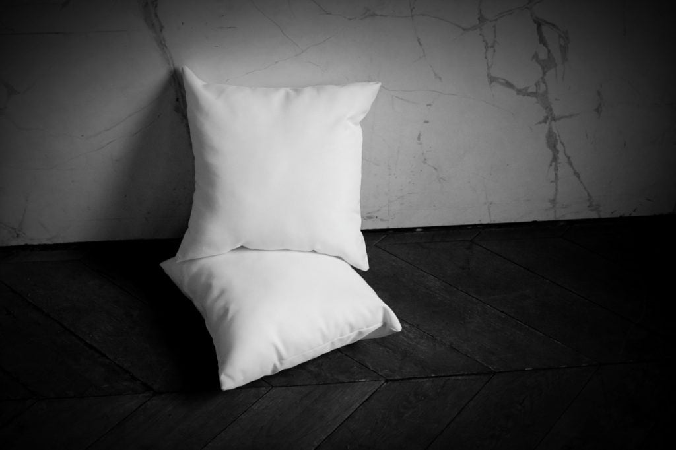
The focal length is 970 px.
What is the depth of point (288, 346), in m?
2.201
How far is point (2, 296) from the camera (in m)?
2.474
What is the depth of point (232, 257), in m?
2.339
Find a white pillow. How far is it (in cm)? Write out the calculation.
Pixel: (279, 309)
Opposite edges: (168, 274), (397, 319)
Span in pixels = √((397 − 168)² + (319 − 274)²) = 233 px
Real span ≈ 54.0 cm
Depth = focal length × real span ÷ span in pixels = 970 × 54.0 ÷ 233 = 224.8 cm
